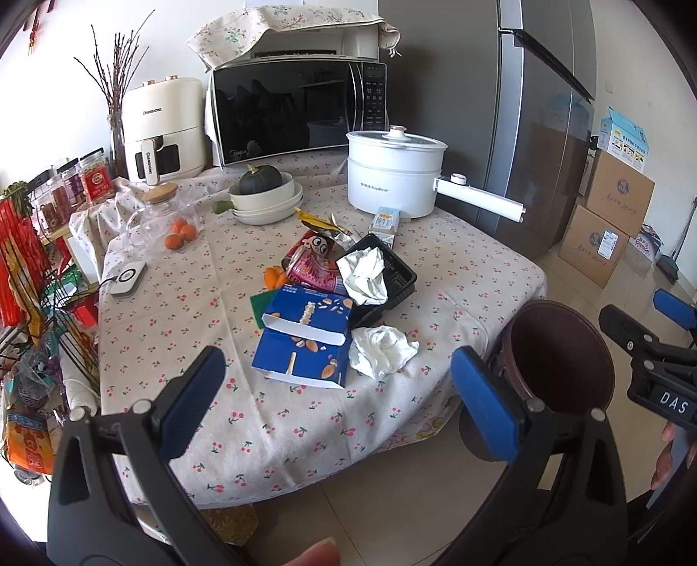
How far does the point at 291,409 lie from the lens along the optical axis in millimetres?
251

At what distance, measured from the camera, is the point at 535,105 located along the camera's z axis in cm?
43.3

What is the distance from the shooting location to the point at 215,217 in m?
0.598

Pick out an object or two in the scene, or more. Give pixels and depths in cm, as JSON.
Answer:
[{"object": "yellow wrapper", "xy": [312, 220], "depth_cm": 42.1}, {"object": "squash", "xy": [261, 179], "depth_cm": 53.4}, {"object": "crumpled white tissue", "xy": [381, 350], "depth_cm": 29.0}, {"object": "air fryer", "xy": [163, 131], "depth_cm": 49.5}, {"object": "white electric pot", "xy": [394, 174], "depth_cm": 50.8}, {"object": "cherry-print tablecloth", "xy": [183, 331], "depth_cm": 32.8}]

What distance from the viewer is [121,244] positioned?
1.635 feet

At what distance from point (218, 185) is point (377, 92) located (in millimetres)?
486

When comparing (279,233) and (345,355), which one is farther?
(279,233)

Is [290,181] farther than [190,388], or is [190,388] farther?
[290,181]

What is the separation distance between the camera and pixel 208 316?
35.4 centimetres

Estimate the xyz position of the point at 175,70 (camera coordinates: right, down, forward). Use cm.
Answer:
(-47.6, -59.8, 50.5)

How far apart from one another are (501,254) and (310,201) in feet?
1.521

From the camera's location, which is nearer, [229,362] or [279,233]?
[229,362]

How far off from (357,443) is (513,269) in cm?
40.8

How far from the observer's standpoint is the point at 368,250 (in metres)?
0.332

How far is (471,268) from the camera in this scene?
0.432m

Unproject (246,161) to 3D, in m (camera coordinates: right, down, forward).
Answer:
(-0.230, -0.285, 0.613)

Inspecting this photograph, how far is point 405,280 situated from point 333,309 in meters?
0.098

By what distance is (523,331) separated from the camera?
16.39 inches
